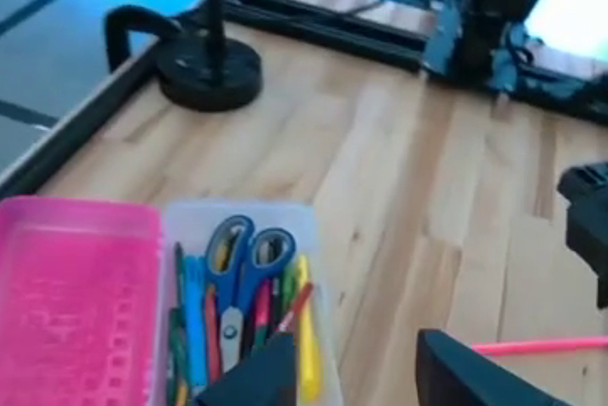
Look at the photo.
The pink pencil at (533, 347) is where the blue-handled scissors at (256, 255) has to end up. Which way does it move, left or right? right
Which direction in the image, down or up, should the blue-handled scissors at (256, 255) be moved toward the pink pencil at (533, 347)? down
